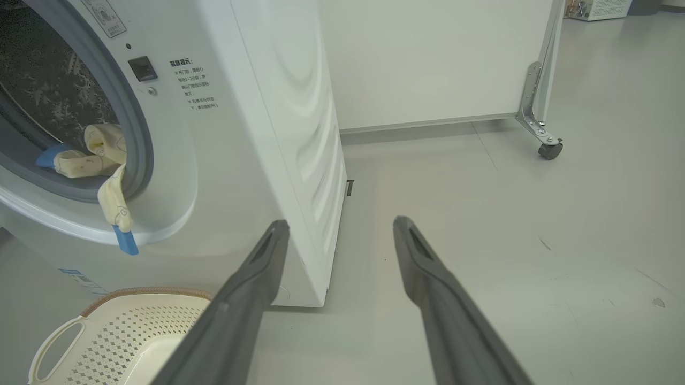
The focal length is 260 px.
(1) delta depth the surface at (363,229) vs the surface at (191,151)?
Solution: 37.7 centimeters.
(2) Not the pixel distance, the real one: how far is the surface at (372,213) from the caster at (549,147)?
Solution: It comes to 53.4 centimeters.
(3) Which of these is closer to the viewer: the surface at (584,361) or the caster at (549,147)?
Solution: The surface at (584,361) is closer.
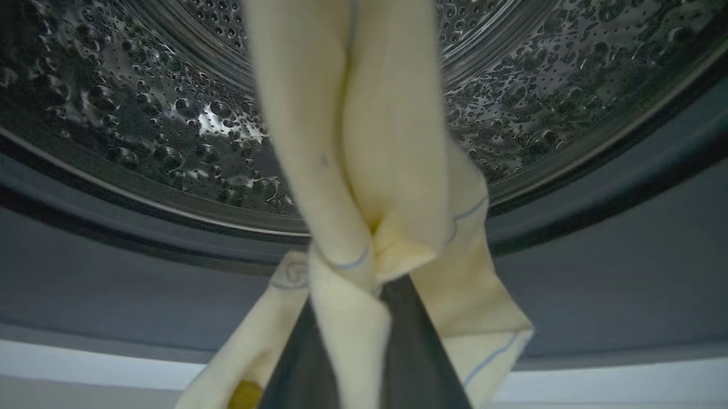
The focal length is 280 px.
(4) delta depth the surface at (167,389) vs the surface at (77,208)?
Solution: 5.7 centimeters.
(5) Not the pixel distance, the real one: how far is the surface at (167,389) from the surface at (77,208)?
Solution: It comes to 14.9 centimeters.
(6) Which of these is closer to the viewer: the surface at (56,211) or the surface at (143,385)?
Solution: The surface at (56,211) is closer.
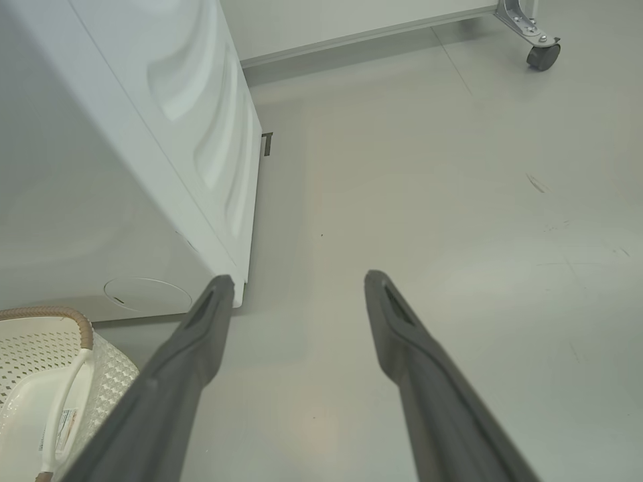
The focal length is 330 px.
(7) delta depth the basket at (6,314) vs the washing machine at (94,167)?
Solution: 12.3 centimeters.
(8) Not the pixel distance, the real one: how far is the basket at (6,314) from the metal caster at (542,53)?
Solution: It comes to 98.5 centimeters.
